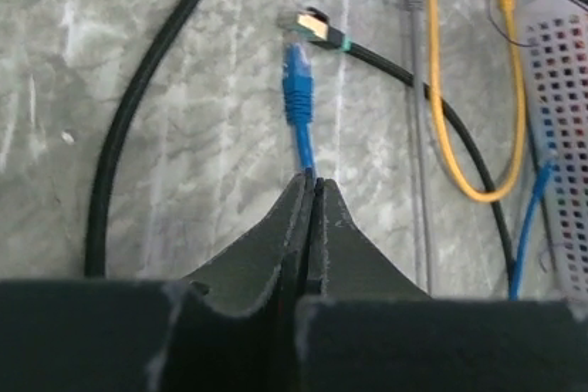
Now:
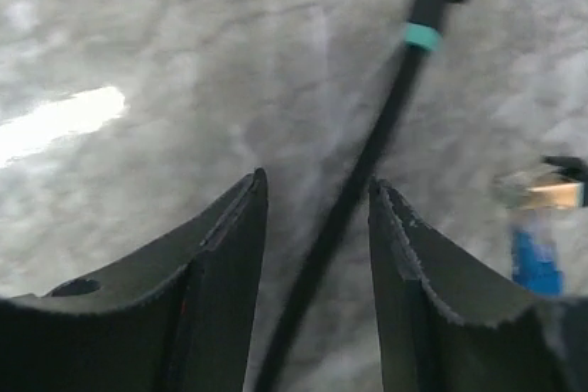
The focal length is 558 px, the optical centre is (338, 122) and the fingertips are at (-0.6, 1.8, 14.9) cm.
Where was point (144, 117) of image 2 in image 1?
out of view
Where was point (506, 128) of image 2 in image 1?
out of view
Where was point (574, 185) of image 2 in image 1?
[324, 24]
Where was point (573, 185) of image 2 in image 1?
[323, 24]
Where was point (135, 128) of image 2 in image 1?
out of view
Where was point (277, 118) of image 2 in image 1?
out of view
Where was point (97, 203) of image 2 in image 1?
out of view
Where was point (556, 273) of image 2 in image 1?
[309, 78]
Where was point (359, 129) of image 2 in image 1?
out of view
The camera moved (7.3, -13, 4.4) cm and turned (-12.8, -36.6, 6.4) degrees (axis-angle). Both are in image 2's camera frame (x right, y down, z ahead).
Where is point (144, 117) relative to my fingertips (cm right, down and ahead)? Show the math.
Same point in image 1: out of view, so can't triangulate
Estimated depth: about 14.6 cm
Right of the camera = (x - centre x) * depth / focal length = (144 - 338) * 14.6 / 558 = -5.1 cm
Down from the camera = (y - centre y) * depth / focal length = (117 - 122) * 14.6 / 558 = -0.1 cm
From the fingertips = (right, down, depth) - fingertips = (-5.1, -0.1, 14.6) - (-0.6, 1.8, 14.9) = (-4.5, -1.9, -0.3) cm
Would closing now pinch that exact spot? maybe
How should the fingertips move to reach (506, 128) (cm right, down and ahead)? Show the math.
Same point in image 1: out of view, so can't triangulate
Estimated depth: about 17.2 cm
Right of the camera = (x - centre x) * depth / focal length = (506 - 338) * 17.2 / 558 = 5.2 cm
Down from the camera = (y - centre y) * depth / focal length = (128 - 122) * 17.2 / 558 = 0.2 cm
From the fingertips = (right, down, depth) - fingertips = (5.2, 0.2, 17.2) - (-0.6, 1.8, 14.9) = (5.8, -1.6, 2.3) cm
Would closing now pinch that exact spot? no
